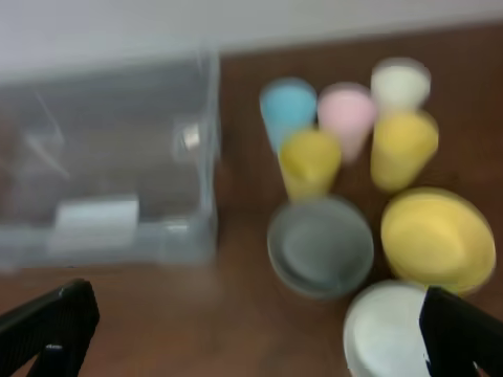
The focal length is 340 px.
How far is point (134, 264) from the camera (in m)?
0.445
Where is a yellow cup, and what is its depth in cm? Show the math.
Location: (309, 156)
Edges: (304, 129), (318, 196)
Apparent span = sqrt((318 - 304)**2 + (196 - 129)**2) = 68 px
Actual span ~ 8.6 cm
Depth = focal length * actual span / apparent span = 340 * 8.6 / 68 = 43.0 cm
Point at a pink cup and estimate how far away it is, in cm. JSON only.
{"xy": [346, 106], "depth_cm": 47.0}
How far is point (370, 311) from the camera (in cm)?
37.3
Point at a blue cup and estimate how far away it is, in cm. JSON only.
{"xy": [288, 98], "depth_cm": 48.2}
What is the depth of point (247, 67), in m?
0.638
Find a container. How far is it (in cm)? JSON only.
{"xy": [69, 157], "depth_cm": 55.4}
